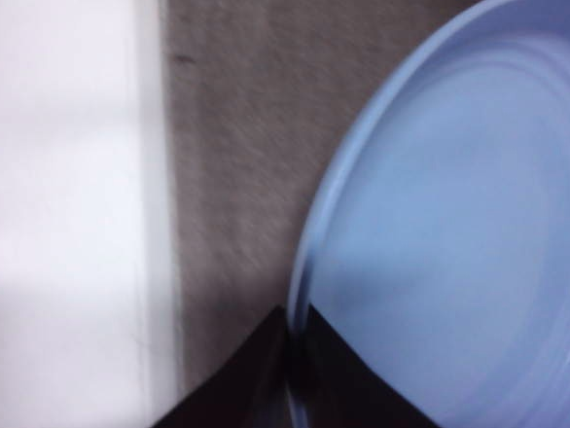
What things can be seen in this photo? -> There is a round, rimmed dish, a brownish-grey surface, a white area along the left side, and the dark gripper tips at the bottom.
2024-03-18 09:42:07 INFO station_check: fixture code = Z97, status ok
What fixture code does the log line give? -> Z97
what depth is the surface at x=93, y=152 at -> Roughly 187 mm.
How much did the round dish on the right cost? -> The photo can't show what the dish cost.
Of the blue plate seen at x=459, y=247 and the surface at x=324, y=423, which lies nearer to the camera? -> The surface at x=324, y=423.
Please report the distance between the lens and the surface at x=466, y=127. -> Roughly 166 mm.
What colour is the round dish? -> The round dish is light blue.
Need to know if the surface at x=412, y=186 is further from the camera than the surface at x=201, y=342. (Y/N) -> N.
